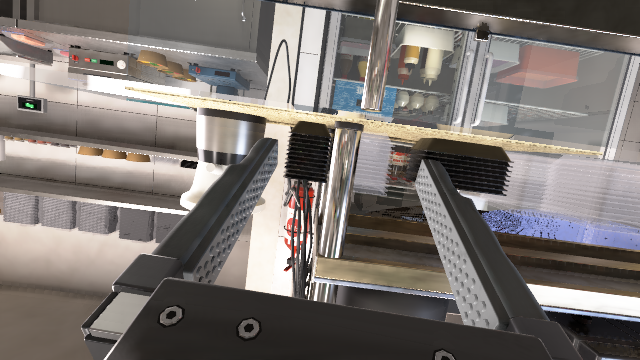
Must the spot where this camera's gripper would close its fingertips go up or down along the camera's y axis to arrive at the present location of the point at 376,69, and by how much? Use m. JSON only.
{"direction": "up", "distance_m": 0.100}

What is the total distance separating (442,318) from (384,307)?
0.339 ft

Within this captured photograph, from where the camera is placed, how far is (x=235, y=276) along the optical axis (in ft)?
7.811

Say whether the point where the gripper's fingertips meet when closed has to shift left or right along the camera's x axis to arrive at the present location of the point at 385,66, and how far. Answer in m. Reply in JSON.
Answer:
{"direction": "right", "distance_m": 0.050}

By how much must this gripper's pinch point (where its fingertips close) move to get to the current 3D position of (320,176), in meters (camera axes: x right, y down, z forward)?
(-0.015, 0.004, 0.345)

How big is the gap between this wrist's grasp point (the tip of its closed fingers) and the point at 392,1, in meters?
0.206

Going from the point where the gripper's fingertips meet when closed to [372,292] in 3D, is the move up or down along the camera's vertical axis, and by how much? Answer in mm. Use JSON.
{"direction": "down", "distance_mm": 178}

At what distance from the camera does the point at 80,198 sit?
6.485 ft

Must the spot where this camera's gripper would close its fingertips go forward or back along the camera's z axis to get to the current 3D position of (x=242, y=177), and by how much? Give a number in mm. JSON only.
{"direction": "back", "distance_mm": 45}

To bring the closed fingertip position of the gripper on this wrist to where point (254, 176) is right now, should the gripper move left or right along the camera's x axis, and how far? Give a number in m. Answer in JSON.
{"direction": "left", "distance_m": 0.044}

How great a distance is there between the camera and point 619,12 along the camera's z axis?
600 mm

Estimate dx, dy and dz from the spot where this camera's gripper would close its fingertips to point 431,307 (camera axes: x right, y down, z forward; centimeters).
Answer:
(14.8, 19.8, 25.8)

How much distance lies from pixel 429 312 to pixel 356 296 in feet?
0.349

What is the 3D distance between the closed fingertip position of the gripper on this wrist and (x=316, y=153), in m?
0.342

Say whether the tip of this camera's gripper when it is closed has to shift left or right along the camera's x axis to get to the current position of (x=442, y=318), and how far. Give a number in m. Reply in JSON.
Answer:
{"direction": "right", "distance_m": 0.172}

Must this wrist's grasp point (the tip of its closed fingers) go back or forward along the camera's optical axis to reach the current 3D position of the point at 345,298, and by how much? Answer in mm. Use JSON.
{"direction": "forward", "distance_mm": 285}

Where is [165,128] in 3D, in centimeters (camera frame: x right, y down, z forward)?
(-118.3, -39.4, 221.5)

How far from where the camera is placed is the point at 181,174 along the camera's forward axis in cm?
226.3

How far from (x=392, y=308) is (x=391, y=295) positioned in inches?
0.69

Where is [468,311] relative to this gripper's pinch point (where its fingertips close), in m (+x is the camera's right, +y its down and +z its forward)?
(0.030, 0.051, -0.079)
